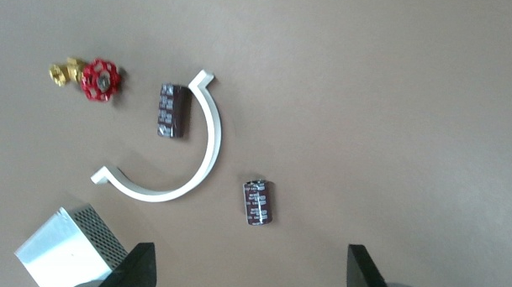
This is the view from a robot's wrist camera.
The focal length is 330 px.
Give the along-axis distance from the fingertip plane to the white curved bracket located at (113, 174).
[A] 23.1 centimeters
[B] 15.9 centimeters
A
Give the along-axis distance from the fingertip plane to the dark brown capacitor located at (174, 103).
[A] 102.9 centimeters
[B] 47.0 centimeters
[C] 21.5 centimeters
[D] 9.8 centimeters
C
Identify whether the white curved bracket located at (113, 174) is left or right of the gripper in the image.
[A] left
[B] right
A
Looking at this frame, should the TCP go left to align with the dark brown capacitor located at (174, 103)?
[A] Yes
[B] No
A
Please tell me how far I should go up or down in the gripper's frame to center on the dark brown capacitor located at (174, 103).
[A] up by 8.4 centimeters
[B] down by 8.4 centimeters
A
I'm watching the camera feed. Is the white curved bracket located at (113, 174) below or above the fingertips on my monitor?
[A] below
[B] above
B
